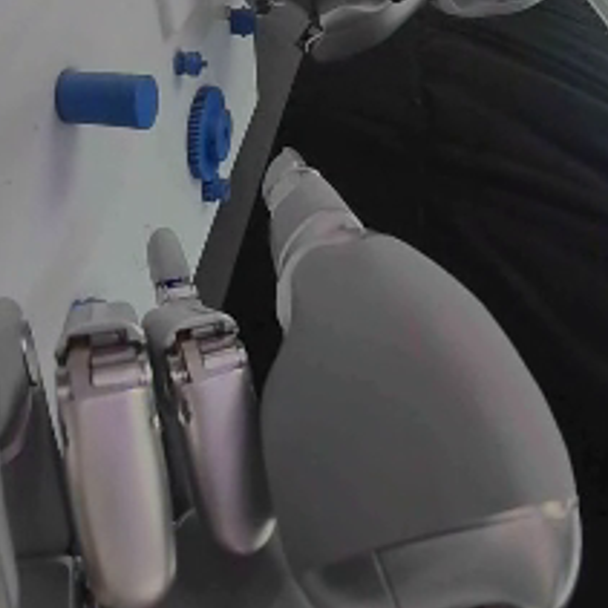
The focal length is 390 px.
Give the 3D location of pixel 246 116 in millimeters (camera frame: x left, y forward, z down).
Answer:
(63, 399, -163)

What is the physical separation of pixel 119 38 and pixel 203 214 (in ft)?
0.569

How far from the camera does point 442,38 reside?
133.4 cm

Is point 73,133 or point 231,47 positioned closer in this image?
point 73,133

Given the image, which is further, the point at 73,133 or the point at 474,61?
the point at 474,61

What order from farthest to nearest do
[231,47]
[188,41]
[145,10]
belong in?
[231,47]
[188,41]
[145,10]

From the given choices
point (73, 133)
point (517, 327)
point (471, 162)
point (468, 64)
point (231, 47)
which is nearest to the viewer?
point (73, 133)

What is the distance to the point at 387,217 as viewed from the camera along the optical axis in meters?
0.897

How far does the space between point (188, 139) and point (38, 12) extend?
0.166m

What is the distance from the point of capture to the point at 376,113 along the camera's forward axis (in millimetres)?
1061

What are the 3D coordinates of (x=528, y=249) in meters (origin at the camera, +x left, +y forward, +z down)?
(-0.567, 0.883, -0.102)

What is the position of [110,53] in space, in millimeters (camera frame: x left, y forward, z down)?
(90, 151, -93)

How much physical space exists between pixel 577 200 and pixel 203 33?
1.156 meters

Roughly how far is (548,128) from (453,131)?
41.2 centimetres

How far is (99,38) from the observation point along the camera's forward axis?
0.456ft

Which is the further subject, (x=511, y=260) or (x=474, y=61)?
(x=474, y=61)

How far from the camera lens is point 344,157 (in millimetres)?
976

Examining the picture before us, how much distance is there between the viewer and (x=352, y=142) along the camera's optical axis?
1.003 m

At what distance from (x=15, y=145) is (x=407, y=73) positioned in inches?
51.12

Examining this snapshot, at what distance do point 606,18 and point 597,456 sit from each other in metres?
2.617

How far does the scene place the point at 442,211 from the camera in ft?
3.003

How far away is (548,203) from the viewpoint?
0.960 meters

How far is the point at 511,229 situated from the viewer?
2.976 ft
